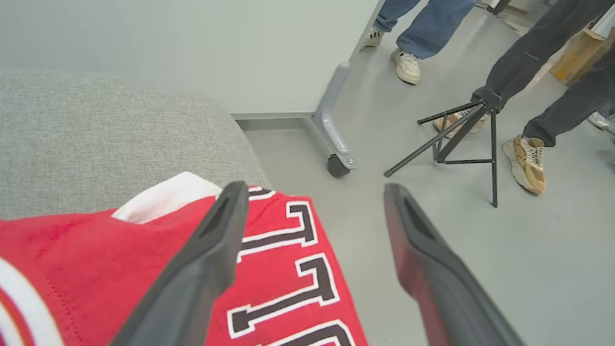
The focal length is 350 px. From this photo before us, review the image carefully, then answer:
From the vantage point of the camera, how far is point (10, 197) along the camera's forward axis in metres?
0.207

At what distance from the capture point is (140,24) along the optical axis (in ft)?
1.784

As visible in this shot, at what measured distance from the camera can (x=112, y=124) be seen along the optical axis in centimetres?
28.4

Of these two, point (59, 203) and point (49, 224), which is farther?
point (59, 203)

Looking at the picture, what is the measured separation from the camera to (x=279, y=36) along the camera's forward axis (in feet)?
2.242

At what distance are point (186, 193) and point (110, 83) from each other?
7.78 inches

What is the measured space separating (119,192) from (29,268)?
0.388 ft

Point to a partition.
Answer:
(337, 145)

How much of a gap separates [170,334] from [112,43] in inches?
24.09

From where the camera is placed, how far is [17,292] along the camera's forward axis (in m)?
0.121

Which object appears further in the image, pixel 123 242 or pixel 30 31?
pixel 30 31

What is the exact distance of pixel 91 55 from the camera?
54.3 cm

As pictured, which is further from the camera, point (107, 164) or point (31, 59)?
point (31, 59)

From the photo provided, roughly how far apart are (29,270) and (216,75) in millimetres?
607

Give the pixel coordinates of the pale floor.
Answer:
[554, 305]

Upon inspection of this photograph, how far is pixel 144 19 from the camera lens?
1.773 feet

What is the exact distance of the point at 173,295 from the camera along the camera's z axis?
0.230 feet

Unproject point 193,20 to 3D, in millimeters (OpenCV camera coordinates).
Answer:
(-195, -262, 580)

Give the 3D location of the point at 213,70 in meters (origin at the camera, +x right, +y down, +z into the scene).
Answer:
(-0.185, -0.203, 0.670)
